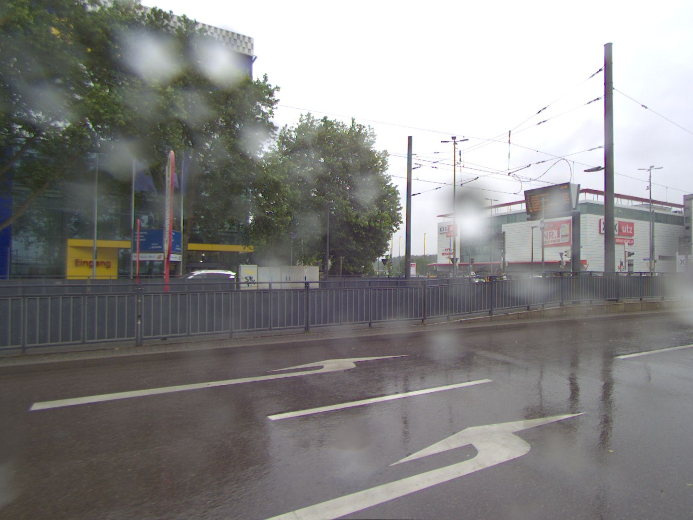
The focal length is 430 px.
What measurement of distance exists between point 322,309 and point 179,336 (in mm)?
2584

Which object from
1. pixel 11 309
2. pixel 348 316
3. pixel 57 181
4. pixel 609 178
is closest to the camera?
pixel 11 309

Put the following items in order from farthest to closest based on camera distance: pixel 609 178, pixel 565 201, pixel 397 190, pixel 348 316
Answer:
1. pixel 397 190
2. pixel 609 178
3. pixel 565 201
4. pixel 348 316

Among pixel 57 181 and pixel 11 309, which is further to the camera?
pixel 57 181

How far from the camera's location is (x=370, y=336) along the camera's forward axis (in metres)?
8.23

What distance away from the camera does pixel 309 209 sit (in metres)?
40.5

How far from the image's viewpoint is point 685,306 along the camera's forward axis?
47.0ft

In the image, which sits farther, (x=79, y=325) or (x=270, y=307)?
(x=270, y=307)

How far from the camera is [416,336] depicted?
8689mm

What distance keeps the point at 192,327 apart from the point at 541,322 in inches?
324

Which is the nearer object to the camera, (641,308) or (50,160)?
(641,308)

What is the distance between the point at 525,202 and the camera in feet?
45.3

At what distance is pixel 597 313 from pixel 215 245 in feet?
159

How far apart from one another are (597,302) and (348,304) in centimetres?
844

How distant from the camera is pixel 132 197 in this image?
122 ft

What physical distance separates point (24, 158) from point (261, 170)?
49.0 feet

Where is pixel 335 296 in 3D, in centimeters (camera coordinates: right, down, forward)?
(-20, 70, 859)

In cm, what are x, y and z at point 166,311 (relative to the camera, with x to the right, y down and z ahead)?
(-292, 81, 718)

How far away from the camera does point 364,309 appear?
8.93 meters

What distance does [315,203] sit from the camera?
40.1 m

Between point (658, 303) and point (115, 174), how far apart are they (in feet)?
116

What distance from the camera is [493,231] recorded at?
1833 inches

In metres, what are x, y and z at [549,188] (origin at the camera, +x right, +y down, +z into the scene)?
(6.40, -2.15, 13.02)
